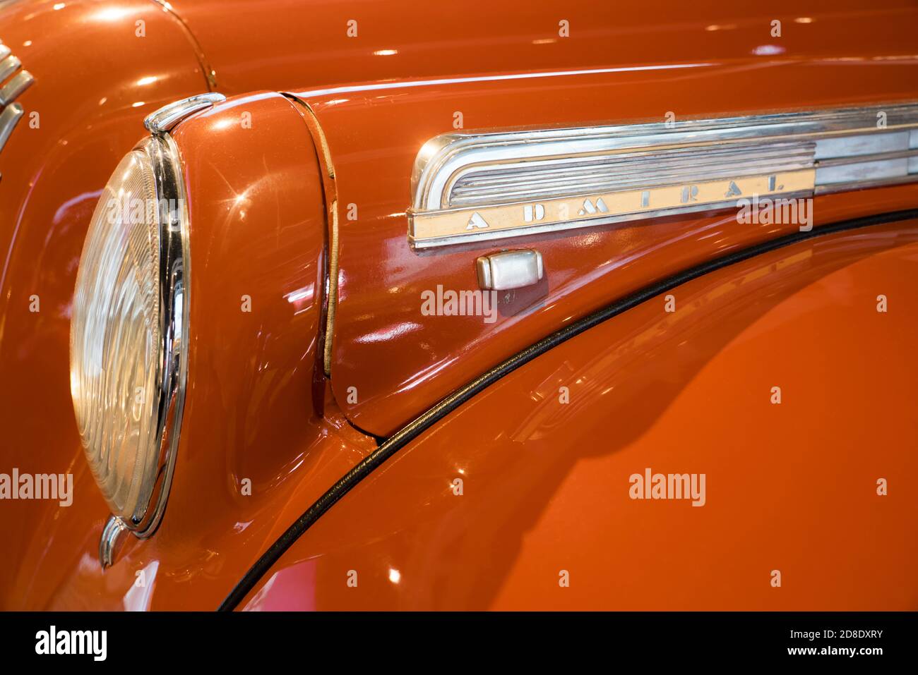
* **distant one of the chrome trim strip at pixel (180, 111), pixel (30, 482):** pixel (30, 482)
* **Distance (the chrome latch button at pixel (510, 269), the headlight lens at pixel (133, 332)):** 22.0 cm
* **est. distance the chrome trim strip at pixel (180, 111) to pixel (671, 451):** 35.2 cm
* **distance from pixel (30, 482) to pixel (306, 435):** 26.8 cm
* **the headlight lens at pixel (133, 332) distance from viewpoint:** 71.1 cm
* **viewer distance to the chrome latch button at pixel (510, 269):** 75.5 cm
